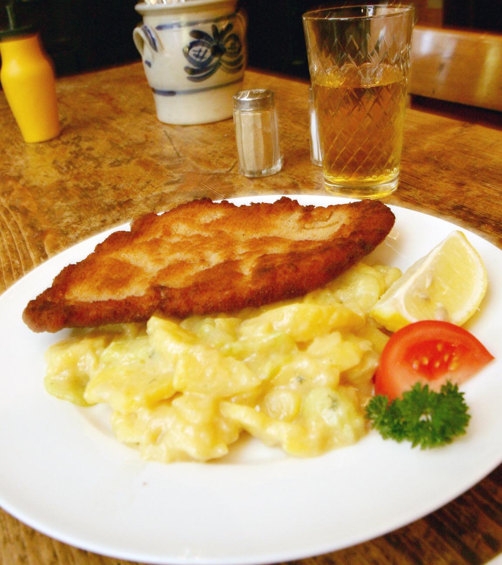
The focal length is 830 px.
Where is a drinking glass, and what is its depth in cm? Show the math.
Pixel: (360, 93)
Opposite edges: (358, 5), (360, 197)
Apparent size = sqrt((360 - 358)**2 + (197 - 5)**2) = 192 px
Actual size ~ 13.1 cm
Distance from the camera = focal length * actual size / apparent size = 830 * 13.1 / 192 = 56.6 cm
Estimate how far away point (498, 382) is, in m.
0.365
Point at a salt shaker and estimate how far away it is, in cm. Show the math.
Pixel: (257, 133)
Opposite edges: (252, 90), (261, 175)
Apparent size = sqrt((261 - 252)**2 + (175 - 90)**2) = 85 px
Actual size ~ 6.8 cm
Distance from the camera = focal length * actual size / apparent size = 830 * 6.8 / 85 = 66.4 cm
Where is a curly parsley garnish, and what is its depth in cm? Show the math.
Pixel: (421, 415)
Opposite edges: (367, 417), (469, 414)
Apparent size = sqrt((469 - 367)**2 + (417 - 414)**2) = 102 px
Actual size ~ 4.3 cm
Distance from the camera = focal length * actual size / apparent size = 830 * 4.3 / 102 = 35.0 cm
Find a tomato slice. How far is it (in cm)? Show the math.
Pixel: (428, 357)
Opposite edges: (376, 372), (482, 345)
Apparent size = sqrt((482 - 376)**2 + (372 - 345)**2) = 109 px
Actual size ~ 5.0 cm
Distance from the camera = focal length * actual size / apparent size = 830 * 5.0 / 109 = 38.1 cm
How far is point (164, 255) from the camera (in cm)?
46.9
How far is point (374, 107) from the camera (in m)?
0.562
